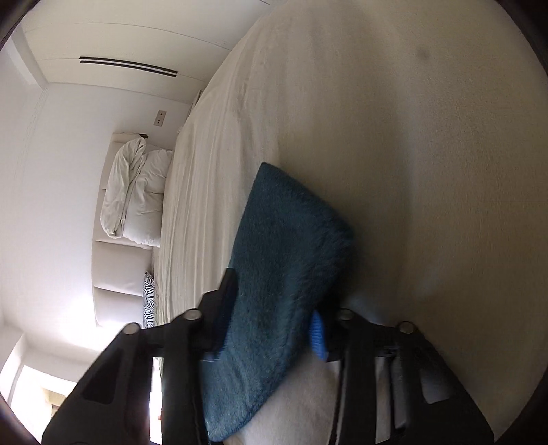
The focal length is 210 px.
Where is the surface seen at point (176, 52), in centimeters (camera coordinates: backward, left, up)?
(-104.8, 64.8, 118.6)

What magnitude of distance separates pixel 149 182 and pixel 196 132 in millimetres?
669

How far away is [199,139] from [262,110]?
1.068 feet

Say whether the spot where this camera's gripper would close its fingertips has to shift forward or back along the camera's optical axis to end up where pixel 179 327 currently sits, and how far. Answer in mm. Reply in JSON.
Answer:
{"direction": "back", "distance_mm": 60}

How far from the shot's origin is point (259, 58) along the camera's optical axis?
8.63 inches

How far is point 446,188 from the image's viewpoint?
68 mm

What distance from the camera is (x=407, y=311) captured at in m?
0.077

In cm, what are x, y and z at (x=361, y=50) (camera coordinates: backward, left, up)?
(-9.1, -5.8, 10.6)

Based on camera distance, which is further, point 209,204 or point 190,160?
point 190,160

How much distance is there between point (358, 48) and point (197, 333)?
0.177 metres

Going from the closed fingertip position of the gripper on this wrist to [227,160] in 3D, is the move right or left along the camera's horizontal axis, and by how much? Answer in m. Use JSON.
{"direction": "left", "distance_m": 0.052}

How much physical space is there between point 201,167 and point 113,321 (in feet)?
6.849

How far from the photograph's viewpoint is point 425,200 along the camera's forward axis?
78 millimetres

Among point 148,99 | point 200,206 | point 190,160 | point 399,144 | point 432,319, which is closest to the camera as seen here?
point 432,319

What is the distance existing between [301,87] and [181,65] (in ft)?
5.467

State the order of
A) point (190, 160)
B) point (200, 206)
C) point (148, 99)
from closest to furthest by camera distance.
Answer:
point (200, 206) < point (190, 160) < point (148, 99)

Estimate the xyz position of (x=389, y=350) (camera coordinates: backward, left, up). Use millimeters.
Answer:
(-58, -45, -48)

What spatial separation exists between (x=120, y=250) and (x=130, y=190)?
862 mm

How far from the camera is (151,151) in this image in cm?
104.0

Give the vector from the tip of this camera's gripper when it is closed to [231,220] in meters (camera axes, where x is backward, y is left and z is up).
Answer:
(-0.091, 0.039, 0.036)

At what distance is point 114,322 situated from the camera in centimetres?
148.6

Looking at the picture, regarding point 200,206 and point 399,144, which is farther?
point 200,206

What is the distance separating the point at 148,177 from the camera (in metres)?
1.010

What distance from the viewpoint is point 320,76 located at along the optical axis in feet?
0.405

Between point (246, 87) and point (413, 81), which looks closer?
point (413, 81)

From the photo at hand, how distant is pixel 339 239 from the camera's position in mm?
93

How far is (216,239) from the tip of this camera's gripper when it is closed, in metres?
0.144
